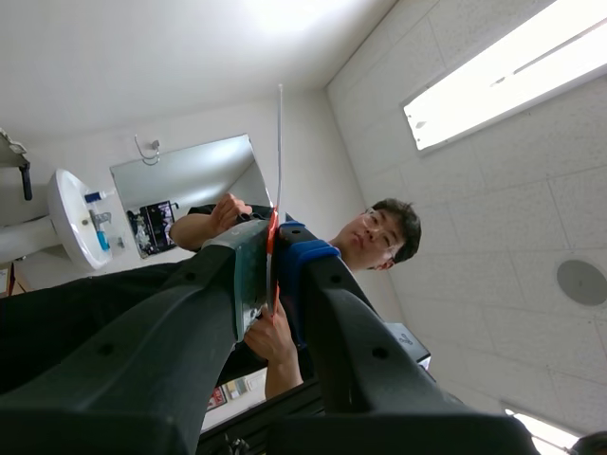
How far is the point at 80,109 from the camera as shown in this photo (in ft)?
6.290

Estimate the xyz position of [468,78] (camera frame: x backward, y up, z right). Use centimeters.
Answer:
(-160.9, 64.4, 69.3)

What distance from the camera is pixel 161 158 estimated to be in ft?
7.868

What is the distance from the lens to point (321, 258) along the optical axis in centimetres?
10.0

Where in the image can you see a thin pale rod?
(280, 142)

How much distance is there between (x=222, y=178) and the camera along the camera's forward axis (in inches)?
107.95

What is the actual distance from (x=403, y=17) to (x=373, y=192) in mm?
1135

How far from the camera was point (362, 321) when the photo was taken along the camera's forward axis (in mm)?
73

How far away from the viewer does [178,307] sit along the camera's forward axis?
0.242 feet

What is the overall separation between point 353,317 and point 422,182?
215.4 centimetres

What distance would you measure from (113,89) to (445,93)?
1.623 meters

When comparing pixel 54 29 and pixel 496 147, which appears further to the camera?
pixel 496 147

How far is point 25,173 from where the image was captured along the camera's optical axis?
2.009m

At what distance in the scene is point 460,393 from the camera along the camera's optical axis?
2.572 meters

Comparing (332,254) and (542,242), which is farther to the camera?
(542,242)

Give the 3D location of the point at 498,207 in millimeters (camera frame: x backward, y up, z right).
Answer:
(-1720, 85, 881)

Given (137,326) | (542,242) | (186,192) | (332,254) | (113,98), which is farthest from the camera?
(186,192)

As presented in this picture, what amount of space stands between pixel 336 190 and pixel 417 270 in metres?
0.800
